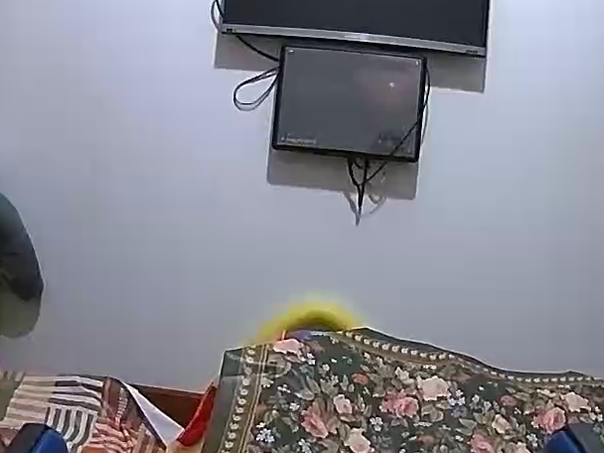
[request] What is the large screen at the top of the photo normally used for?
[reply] Watching videos or TV
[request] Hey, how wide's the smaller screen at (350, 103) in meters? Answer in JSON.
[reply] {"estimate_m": 0.28}
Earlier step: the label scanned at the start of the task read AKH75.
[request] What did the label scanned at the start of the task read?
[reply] AKH75
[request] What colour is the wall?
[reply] The wall is a pale bluish grey.
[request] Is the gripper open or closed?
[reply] Open
